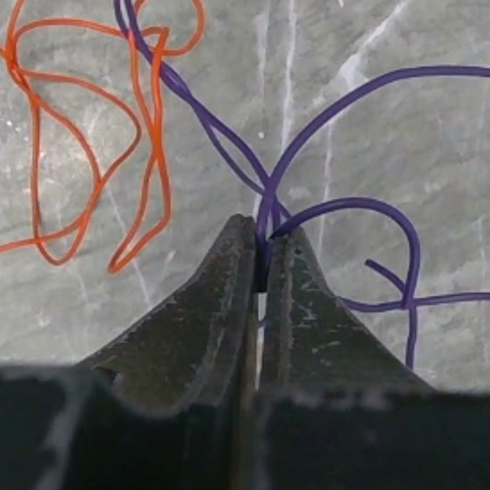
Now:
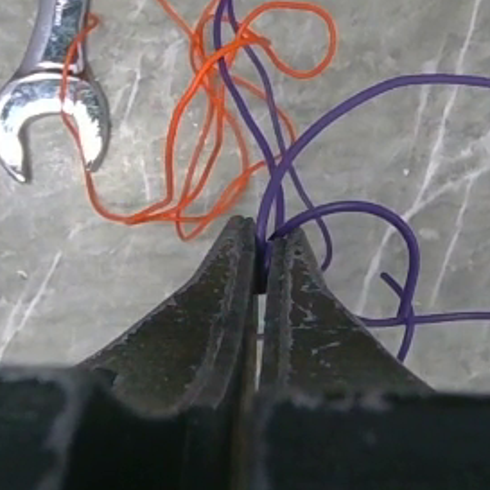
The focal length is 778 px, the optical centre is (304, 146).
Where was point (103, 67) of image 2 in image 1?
out of view
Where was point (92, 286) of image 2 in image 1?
out of view
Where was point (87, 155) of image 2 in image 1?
out of view
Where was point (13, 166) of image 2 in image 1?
out of view
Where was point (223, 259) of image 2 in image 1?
on the gripper
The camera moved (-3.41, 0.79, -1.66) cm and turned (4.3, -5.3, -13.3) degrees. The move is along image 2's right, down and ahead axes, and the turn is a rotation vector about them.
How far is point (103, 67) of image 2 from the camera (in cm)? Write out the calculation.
Match in image 1: out of view, so can't triangulate
Depth by eye ≈ 33.2 cm
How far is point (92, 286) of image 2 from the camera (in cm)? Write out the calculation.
Match in image 1: out of view, so can't triangulate
Depth by eye ≈ 32.6 cm
